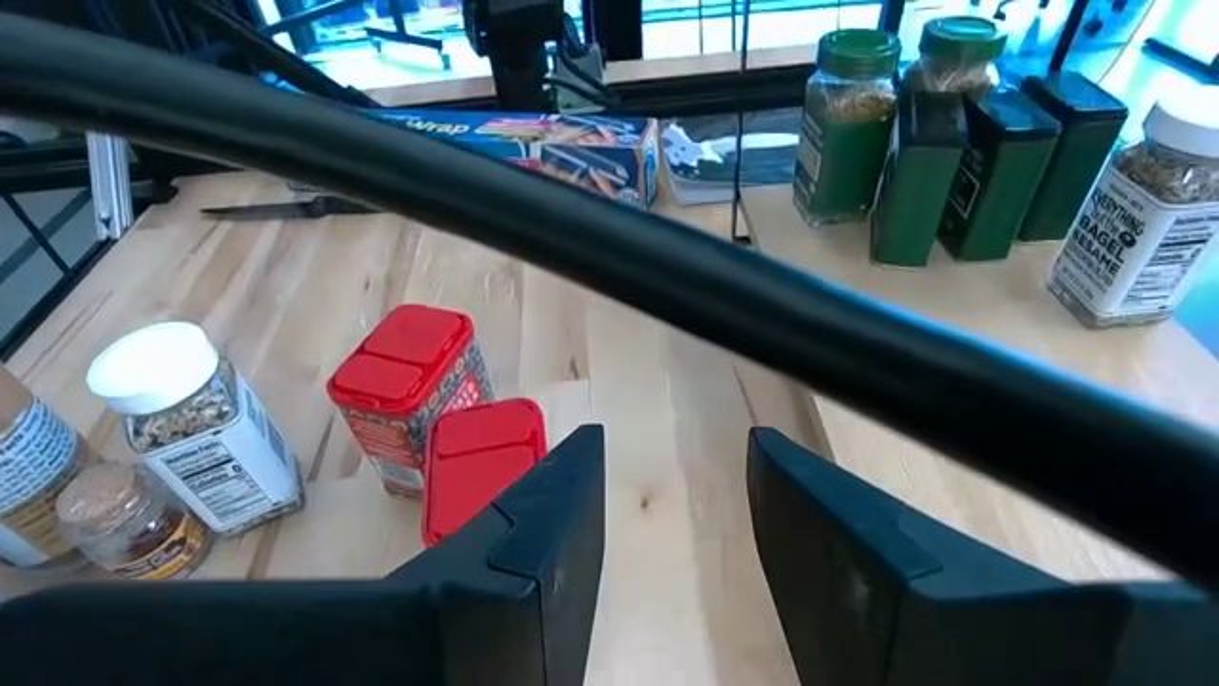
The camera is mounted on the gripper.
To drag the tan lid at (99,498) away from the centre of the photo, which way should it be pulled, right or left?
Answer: left
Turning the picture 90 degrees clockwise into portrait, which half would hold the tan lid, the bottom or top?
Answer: top
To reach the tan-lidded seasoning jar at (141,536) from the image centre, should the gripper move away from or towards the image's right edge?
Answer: away from
